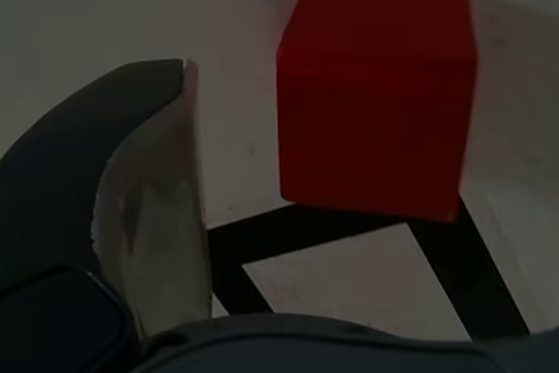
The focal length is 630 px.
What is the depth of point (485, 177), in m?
0.177
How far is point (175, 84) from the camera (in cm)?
10.1
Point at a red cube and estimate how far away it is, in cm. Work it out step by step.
Pixel: (376, 61)
Opposite edges: (278, 99), (471, 106)
Span in pixels = sqrt((471 - 278)^2 + (106 - 99)^2) = 193 px
True span ≈ 3.6 cm
Distance = focal length * true span / span in pixels = 630 * 3.6 / 193 = 11.8 cm
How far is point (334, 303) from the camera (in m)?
0.219
